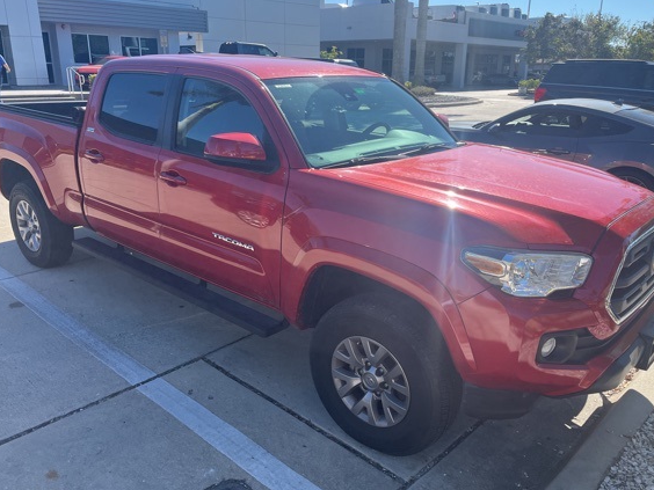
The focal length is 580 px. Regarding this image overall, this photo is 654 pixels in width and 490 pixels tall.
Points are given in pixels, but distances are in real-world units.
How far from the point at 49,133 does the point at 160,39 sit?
31.0 metres

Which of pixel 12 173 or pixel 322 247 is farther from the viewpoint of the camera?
pixel 12 173

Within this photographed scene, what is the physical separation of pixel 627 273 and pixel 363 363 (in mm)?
1363

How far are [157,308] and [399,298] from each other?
2636 mm

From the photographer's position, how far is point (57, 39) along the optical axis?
29.5 metres

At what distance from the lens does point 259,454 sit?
3069 mm

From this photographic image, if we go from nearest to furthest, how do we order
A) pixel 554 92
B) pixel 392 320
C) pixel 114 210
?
pixel 392 320, pixel 114 210, pixel 554 92

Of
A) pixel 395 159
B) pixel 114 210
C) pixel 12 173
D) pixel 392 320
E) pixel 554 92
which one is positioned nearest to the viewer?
pixel 392 320

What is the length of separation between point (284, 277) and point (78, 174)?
245 cm

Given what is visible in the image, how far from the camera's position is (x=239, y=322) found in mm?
3508

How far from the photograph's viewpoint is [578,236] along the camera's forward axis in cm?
263

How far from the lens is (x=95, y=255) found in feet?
15.7

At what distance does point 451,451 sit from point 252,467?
1.08 m

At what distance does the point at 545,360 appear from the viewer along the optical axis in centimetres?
254

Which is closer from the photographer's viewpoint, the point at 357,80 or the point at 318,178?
the point at 318,178

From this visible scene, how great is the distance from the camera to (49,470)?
290 cm

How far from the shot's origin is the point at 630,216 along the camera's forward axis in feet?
9.53

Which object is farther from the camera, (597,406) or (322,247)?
(597,406)

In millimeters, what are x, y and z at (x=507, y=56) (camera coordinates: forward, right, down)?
(60979, 18863, -19772)

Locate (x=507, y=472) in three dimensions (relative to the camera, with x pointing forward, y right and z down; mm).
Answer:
(3000, 933, 1176)

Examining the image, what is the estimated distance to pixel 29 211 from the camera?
5.52 m

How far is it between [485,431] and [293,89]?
2352 millimetres

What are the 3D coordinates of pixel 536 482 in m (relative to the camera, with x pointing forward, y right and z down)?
(2.93, 1.06, 1.20)
